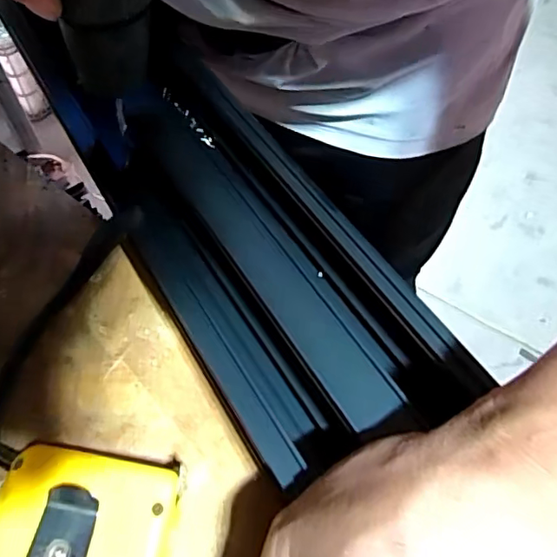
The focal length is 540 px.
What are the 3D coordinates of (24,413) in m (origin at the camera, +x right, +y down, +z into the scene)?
(-0.117, 0.060, 0.247)

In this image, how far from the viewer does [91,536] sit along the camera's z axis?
0.20 metres

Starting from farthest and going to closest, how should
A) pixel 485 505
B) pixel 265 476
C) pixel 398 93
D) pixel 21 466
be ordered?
pixel 398 93
pixel 265 476
pixel 21 466
pixel 485 505

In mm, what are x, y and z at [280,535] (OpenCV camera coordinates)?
(-1, 74, 178)

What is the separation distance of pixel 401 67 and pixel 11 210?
0.857 ft

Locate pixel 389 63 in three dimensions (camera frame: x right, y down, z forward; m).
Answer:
(0.073, -0.144, 0.352)

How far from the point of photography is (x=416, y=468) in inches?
6.85

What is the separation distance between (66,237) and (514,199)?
1.32 metres

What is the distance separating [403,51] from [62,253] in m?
0.25

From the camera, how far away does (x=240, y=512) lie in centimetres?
23.3

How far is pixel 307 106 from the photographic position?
0.40 meters

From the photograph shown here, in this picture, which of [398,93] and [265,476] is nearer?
[265,476]

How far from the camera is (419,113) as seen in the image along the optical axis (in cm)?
38.6

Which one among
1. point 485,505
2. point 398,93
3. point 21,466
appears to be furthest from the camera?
point 398,93

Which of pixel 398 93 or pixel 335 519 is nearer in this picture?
pixel 335 519

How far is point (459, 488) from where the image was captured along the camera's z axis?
16.4 cm

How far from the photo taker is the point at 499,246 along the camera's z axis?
1.35 m

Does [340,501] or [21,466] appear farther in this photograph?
[21,466]

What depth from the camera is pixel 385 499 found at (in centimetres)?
16.6

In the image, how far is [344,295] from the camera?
0.896 feet

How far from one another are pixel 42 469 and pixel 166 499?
0.157ft

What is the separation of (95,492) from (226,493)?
0.05 metres

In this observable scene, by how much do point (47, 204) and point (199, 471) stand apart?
0.541ft
